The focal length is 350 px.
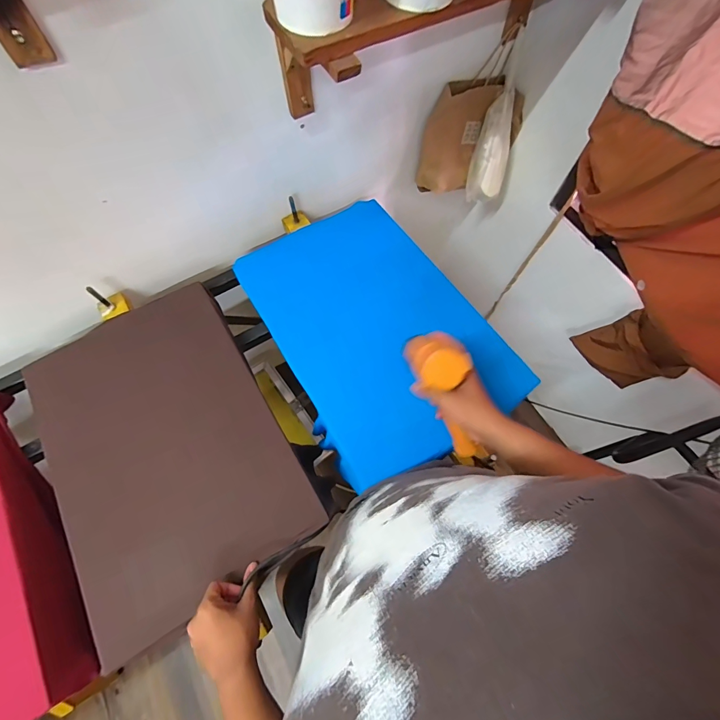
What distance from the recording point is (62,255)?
790 millimetres

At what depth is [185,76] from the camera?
2.217ft

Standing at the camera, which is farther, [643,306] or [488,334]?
[643,306]

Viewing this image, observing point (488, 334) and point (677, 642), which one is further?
point (488, 334)

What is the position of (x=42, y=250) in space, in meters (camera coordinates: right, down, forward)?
(-0.680, -0.235, 0.759)

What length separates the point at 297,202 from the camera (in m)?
0.94

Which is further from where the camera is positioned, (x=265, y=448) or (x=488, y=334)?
(x=488, y=334)

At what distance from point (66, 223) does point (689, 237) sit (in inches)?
51.69

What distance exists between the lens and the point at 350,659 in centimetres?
24.4

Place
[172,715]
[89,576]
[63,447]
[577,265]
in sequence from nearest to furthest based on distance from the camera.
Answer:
[89,576] < [63,447] < [577,265] < [172,715]

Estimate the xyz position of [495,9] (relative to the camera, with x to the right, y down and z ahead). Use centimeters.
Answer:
(29.4, -75.8, 76.8)

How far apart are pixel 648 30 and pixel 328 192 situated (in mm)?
661

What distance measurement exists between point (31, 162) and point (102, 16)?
0.937ft

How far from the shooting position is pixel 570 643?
171 mm

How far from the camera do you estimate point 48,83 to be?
609mm

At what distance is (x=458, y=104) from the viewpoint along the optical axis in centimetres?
88.3

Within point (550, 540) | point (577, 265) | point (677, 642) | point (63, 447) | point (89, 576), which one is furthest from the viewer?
point (577, 265)

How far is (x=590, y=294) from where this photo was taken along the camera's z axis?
3.387ft

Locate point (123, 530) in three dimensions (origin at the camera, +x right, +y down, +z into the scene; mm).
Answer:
(-404, 292, 606)

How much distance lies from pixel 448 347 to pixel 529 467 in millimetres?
195

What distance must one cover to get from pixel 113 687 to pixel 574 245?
2.01 m

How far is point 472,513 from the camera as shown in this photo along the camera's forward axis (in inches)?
11.34

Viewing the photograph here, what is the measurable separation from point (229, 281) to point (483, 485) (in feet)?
2.66
